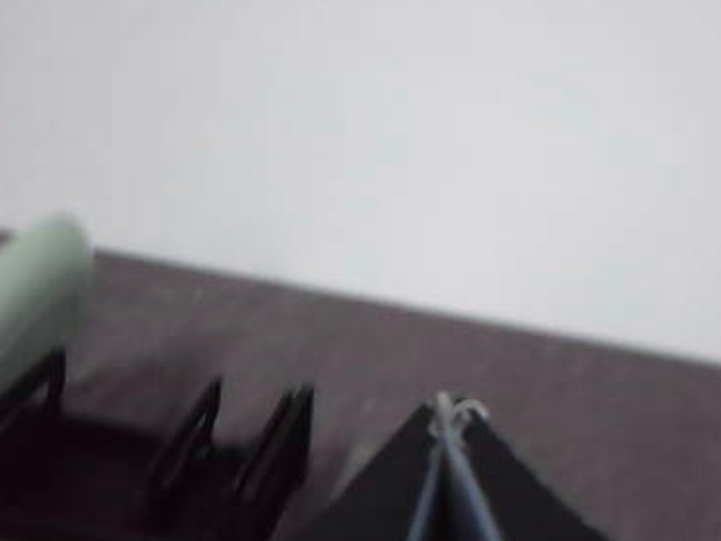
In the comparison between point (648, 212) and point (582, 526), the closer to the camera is point (582, 526).
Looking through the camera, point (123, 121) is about 0.90 m away.
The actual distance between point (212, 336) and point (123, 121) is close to 0.25 m.
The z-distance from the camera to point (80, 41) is 0.88 m.
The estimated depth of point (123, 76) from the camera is 0.88 m.
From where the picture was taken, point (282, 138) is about 0.87 m away.
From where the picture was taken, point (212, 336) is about 0.81 m away.
